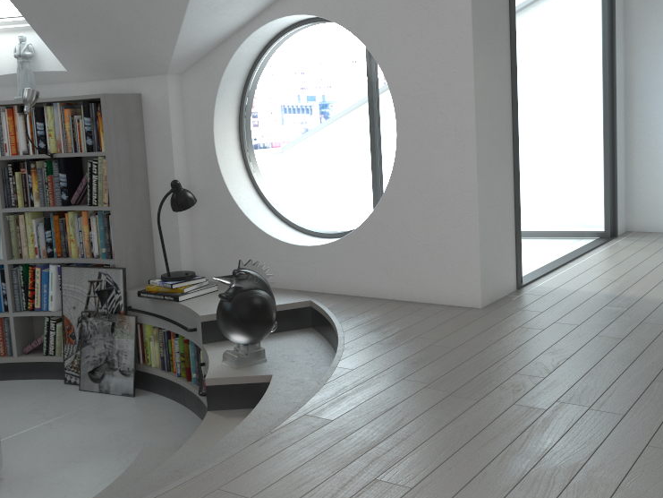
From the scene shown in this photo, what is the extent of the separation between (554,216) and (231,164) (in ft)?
78.1

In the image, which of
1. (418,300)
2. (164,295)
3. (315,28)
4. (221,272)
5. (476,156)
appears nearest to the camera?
(476,156)

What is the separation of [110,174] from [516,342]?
10.0ft

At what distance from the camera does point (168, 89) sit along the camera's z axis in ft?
18.0

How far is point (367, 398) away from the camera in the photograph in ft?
10.4

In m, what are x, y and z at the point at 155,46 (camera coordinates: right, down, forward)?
(-1.15, -1.32, 5.12)

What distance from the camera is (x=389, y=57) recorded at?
4577mm

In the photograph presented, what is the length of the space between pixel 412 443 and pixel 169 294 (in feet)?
9.18

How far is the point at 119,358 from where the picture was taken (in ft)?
18.1

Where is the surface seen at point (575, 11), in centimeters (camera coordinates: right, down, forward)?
(840, -816, 2682)

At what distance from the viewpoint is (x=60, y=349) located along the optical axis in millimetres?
5913

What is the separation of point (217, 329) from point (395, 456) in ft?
7.60

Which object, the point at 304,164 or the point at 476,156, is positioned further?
the point at 304,164

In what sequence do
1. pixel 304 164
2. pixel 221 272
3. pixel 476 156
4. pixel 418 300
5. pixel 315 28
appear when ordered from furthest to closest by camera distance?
pixel 315 28 → pixel 304 164 → pixel 221 272 → pixel 418 300 → pixel 476 156

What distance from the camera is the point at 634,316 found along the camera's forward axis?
13.6 feet

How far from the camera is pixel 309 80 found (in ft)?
115

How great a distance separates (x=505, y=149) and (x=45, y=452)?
10.5ft

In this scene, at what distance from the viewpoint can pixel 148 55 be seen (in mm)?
5269

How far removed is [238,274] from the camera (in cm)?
422

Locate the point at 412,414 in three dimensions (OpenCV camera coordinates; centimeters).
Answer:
(30, 62, 299)

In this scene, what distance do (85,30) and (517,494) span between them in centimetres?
417

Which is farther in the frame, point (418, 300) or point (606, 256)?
point (606, 256)
